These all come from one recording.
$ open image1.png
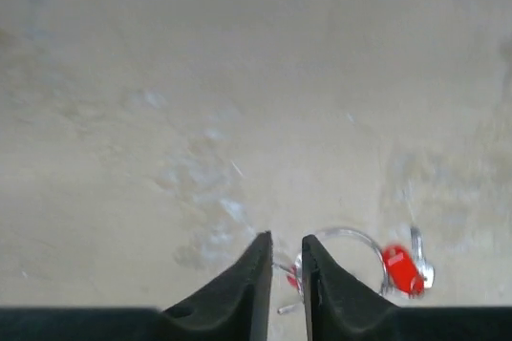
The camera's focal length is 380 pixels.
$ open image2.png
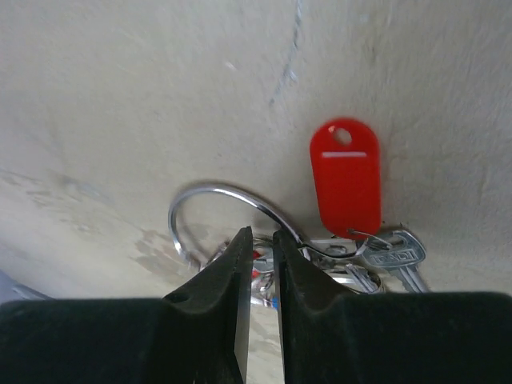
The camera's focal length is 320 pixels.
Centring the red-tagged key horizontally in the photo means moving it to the left.
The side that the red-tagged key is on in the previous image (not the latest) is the right.
